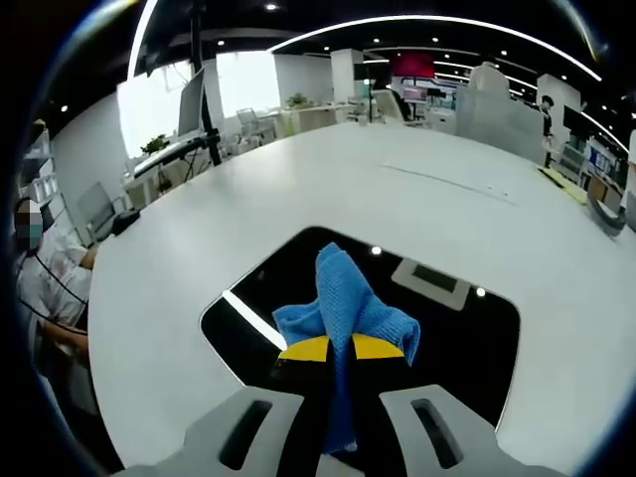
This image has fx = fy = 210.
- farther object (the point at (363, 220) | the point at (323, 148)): The point at (323, 148).
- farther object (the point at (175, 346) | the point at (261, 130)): The point at (261, 130).
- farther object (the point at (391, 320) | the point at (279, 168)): The point at (279, 168).
